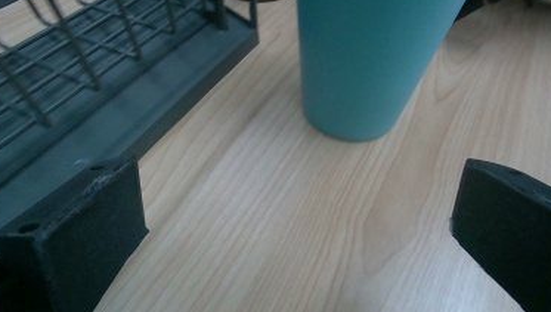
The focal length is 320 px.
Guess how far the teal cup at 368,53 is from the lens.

About 139 mm from the camera.

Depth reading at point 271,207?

That's 162 mm.

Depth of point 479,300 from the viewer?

Somewhere near 135 mm.

